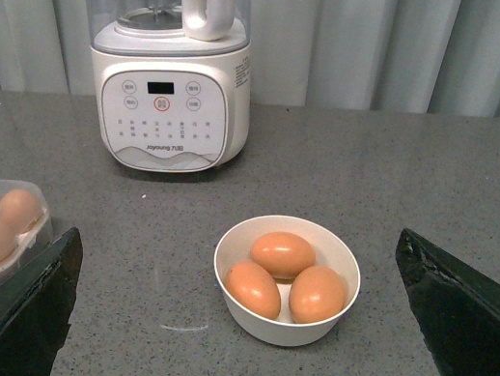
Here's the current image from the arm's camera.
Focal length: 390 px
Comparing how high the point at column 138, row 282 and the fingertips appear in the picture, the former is lower.
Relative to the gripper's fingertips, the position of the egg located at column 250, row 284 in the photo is lower.
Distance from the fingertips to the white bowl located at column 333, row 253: 0.271 m.
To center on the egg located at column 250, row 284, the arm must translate right.
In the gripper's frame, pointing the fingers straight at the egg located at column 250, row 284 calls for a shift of 0.032 m right and 0.177 m down.
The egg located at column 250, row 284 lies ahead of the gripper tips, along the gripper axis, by 0.138 m.
